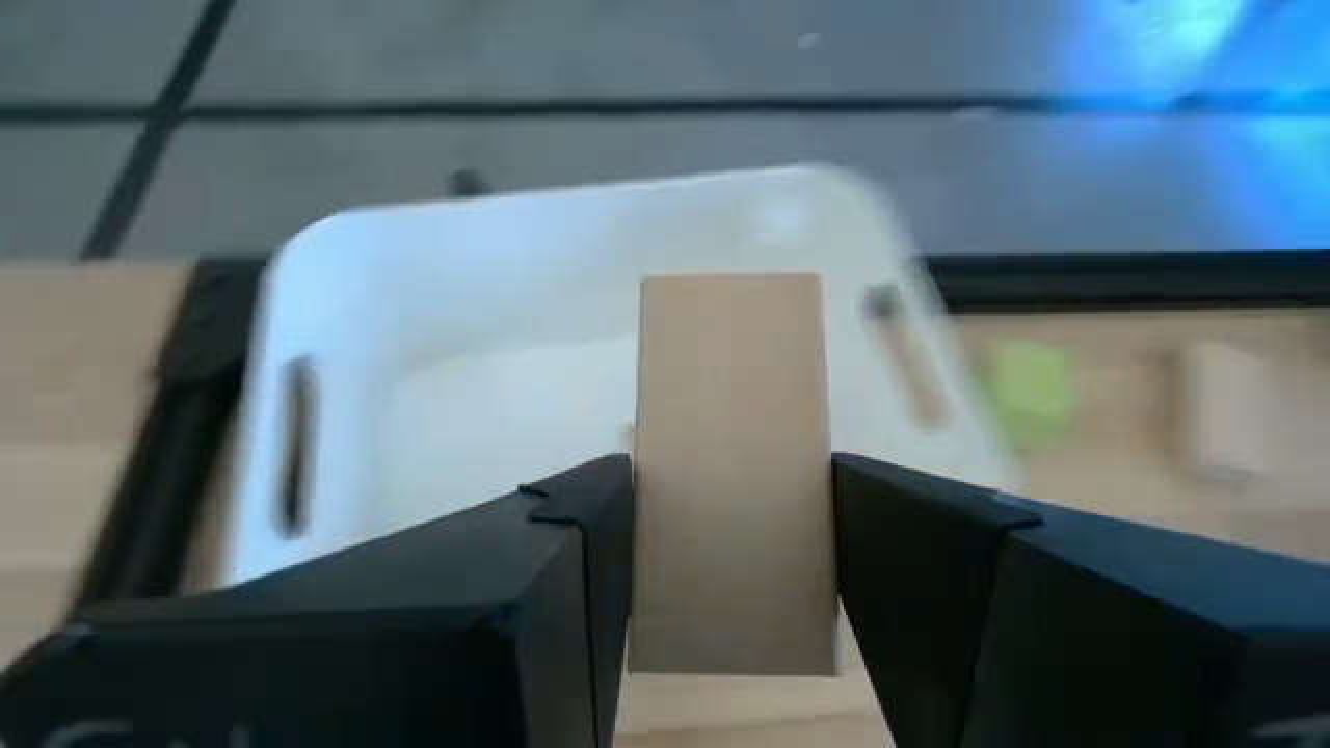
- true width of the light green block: 3.2 centimetres
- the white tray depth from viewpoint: 25.3 centimetres
